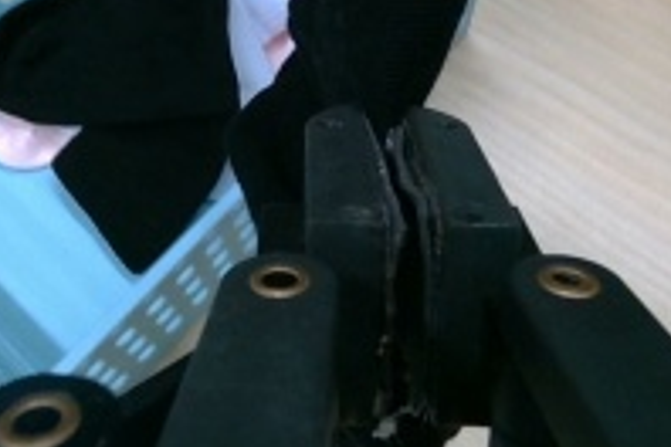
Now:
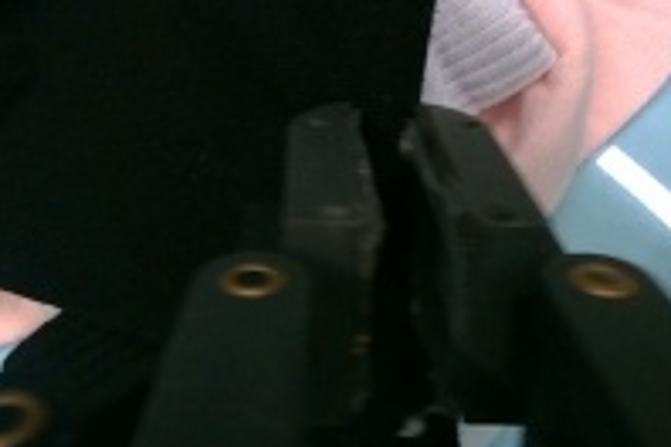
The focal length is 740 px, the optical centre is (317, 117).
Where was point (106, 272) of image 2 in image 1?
[103, 111]
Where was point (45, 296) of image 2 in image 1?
[74, 125]
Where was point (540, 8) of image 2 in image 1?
out of view
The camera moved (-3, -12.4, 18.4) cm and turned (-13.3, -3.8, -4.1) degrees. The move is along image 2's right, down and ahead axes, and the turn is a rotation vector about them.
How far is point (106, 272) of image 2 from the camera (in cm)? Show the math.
Match in image 1: (103, 111)
Lens distortion: small
Without the rotation = (103, 111) rotated by (13.3, 3.8, 4.1) degrees = (157, -77)
Disparity in y = -77 - 272 = -349 px
Pixels from centre = -77 - 117 = -194 px
Depth = (focal length * move down - pixels from centre * move ahead) / disparity = (740 * (-12.4) - (-194) * 18.4) / (-349) = (-9176 - (-3569.6)) / (-349) = -5606.4 / (-349) = 16.1 cm
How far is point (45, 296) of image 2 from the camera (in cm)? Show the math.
Match in image 1: (74, 125)
Lens distortion: small
Without the rotation = (74, 125) rotated by (13.3, 3.8, 4.1) degrees = (128, -64)
Disparity in y = -64 - 296 = -360 px
Pixels from centre = -64 - 117 = -181 px
Depth = (focal length * move down - pixels from centre * move ahead) / disparity = (740 * (-12.4) - (-181) * 18.4) / (-360) = (-9176 - (-3330.4)) / (-360) = -5845.6 / (-360) = 16.2 cm
